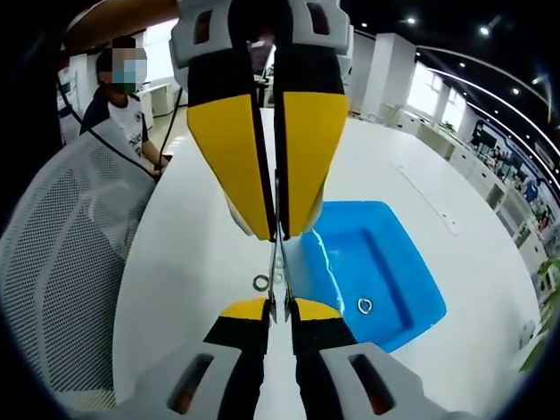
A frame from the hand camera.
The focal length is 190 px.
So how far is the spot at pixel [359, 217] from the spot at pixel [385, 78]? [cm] My estimate is 411.1 centimeters.
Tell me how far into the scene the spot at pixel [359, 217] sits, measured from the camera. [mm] Depth: 231 millimeters.
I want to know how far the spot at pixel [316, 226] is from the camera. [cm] I'd say 22.4 centimeters.
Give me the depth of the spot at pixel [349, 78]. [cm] Around 342.0 centimeters.
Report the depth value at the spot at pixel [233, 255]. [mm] About 207 millimeters.
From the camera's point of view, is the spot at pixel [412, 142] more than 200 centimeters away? no
